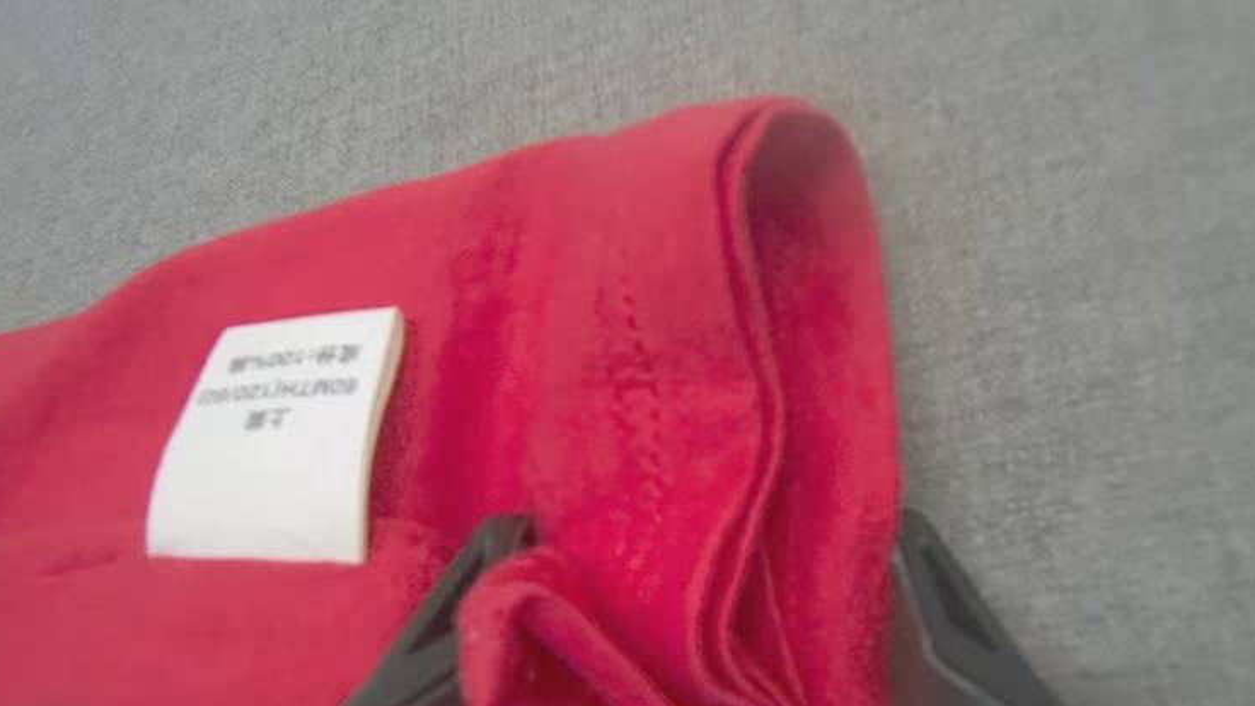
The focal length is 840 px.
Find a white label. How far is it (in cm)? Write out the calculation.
Location: (261, 483)
Edges: (252, 558), (293, 319)
Span in pixels = √((293 − 252)² + (558 − 319)²) = 242 px
Actual span ≈ 3.0 cm
Distance = focal length × actual span / span in pixels = 840 × 3.0 / 242 = 10.4 cm
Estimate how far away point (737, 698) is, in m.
0.082
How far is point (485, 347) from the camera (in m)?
0.104
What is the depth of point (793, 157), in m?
0.097
